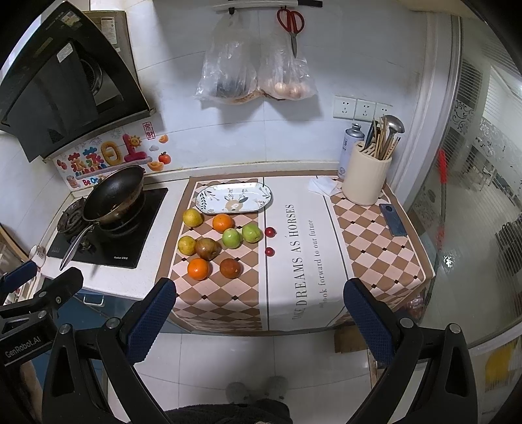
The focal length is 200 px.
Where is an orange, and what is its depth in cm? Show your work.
Location: (222, 221)
Edge pixels: (213, 227), (231, 217)
Span in the image = sqrt((231 - 213)**2 + (227 - 217)**2) = 21 px
Physical span ~ 6.6 cm
Distance from the camera = focal length * physical span / span in the image = 200 * 6.6 / 21 = 62.9 cm
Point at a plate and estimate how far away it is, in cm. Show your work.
Location: (238, 198)
Edge pixels: (195, 200), (271, 196)
Span in the image = sqrt((271 - 195)**2 + (200 - 196)**2) = 76 px
Physical span ~ 28.5 cm
Distance from the camera = focal length * physical span / span in the image = 200 * 28.5 / 76 = 75.0 cm
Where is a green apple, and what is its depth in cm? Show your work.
Location: (231, 237)
Edge pixels: (228, 247), (234, 229)
Span in the image = sqrt((234 - 228)**2 + (247 - 229)**2) = 19 px
Physical span ~ 5.8 cm
Distance from the camera = focal length * physical span / span in the image = 200 * 5.8 / 19 = 61.1 cm
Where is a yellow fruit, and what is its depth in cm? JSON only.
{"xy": [192, 218], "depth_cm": 65.0}
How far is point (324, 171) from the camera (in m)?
0.849
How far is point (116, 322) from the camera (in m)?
0.066
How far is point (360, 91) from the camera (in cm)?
57.3
